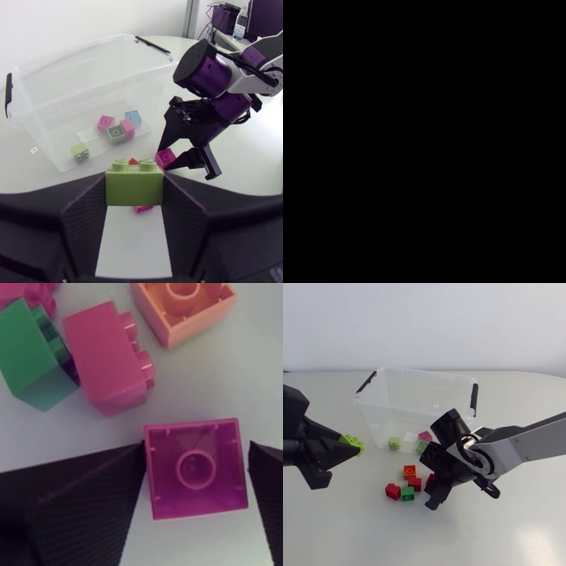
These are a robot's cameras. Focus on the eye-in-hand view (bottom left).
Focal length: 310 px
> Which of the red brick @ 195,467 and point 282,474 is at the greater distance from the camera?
The red brick @ 195,467.
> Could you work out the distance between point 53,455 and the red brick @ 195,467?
About 5.8 centimetres.
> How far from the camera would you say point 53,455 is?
About 12.3 centimetres.
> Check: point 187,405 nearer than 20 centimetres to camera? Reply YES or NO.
YES.
